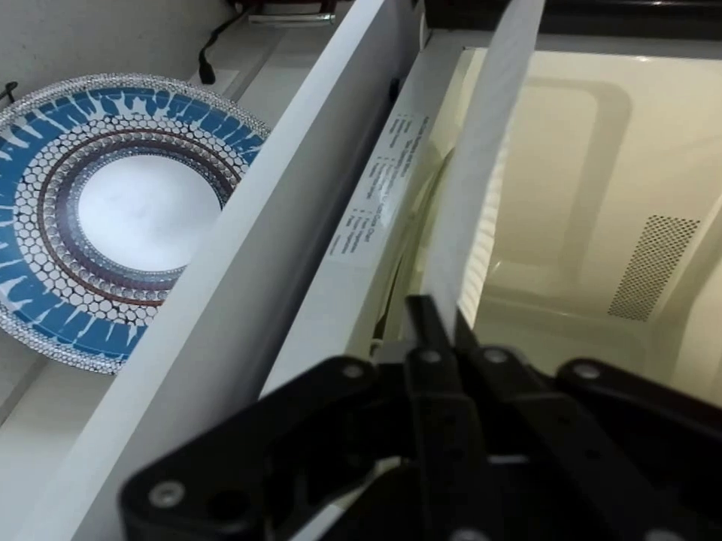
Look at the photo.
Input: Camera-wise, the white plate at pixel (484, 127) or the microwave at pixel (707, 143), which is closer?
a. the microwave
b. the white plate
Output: b. the white plate
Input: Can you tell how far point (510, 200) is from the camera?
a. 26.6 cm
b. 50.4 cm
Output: b. 50.4 cm
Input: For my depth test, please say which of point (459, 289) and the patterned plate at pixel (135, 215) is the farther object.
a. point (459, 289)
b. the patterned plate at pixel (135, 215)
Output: b. the patterned plate at pixel (135, 215)
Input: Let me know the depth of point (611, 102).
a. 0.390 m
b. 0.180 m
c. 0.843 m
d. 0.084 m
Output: a. 0.390 m
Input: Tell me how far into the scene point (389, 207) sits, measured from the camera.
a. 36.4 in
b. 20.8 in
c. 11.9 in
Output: c. 11.9 in
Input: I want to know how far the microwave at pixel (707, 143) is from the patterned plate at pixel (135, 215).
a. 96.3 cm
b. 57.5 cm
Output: b. 57.5 cm
